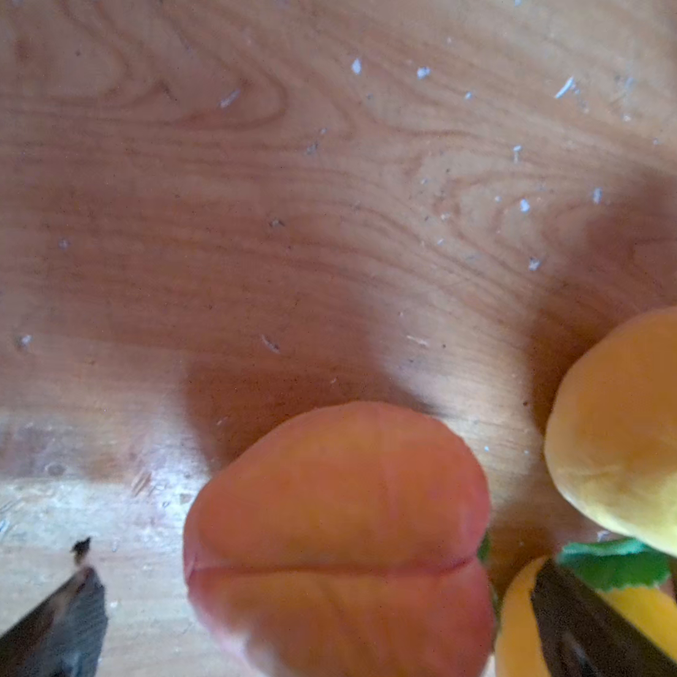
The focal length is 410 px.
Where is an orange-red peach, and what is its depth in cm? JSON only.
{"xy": [338, 559], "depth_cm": 7.5}
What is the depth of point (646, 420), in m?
0.104
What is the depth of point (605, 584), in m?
0.127
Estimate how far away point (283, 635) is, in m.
0.076
